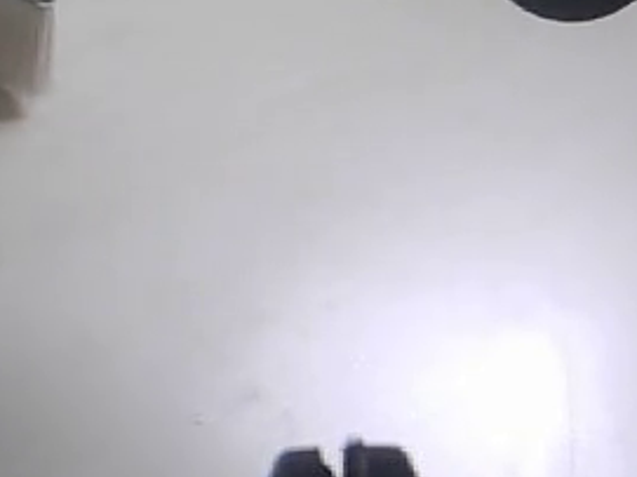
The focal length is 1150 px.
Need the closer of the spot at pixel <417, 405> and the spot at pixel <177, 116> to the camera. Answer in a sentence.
Comparing the spot at pixel <417, 405> and the spot at pixel <177, 116>, the smaller distance from the camera belongs to the spot at pixel <417, 405>.
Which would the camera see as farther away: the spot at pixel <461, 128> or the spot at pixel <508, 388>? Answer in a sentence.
Depth comparison of the spot at pixel <461, 128> and the spot at pixel <508, 388>: the farther is the spot at pixel <461, 128>.
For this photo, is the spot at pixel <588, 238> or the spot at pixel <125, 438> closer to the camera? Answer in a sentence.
Of the two, the spot at pixel <588, 238> and the spot at pixel <125, 438>, the one nearest the camera is the spot at pixel <125, 438>.
